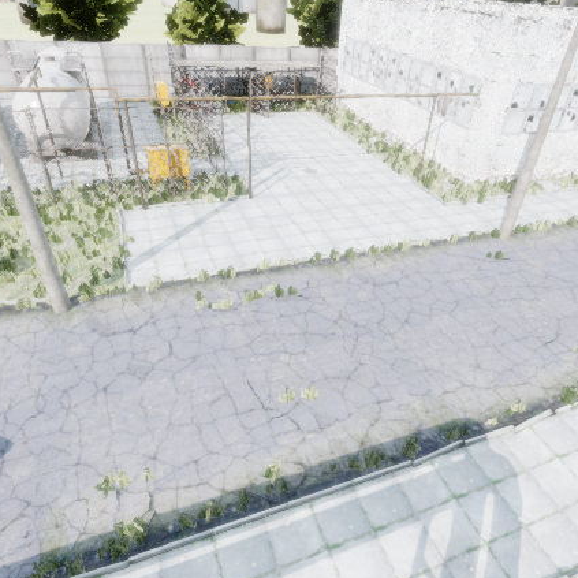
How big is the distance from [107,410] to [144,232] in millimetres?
9065

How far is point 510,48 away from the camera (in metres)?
20.0

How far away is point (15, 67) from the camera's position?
23.3 meters

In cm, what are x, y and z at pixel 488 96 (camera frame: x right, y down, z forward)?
(996, -955, 2142)

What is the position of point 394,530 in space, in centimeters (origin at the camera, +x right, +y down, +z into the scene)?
(213, 486, 853)

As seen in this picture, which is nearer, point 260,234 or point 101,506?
point 101,506

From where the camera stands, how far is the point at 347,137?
30.2 meters

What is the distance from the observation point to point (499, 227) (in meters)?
19.8

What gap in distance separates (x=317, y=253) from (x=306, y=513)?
32.3ft

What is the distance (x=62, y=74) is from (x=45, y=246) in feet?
48.9

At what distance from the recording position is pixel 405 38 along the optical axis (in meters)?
27.0

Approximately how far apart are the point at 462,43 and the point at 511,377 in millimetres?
18740

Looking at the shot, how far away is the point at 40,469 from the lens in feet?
31.4

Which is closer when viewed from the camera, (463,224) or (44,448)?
(44,448)

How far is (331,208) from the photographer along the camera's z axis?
68.2 ft

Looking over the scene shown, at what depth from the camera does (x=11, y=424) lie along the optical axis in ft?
34.5

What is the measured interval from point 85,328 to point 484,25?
2223 centimetres

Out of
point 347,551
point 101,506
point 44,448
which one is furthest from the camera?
point 44,448

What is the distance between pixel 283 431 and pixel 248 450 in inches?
37.3

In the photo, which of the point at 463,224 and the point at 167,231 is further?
the point at 463,224

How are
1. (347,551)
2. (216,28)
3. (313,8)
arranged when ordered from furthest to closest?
(313,8)
(216,28)
(347,551)

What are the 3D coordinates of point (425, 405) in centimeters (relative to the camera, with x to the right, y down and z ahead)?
(360, 305, 1117)

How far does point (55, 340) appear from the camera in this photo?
12.8 meters
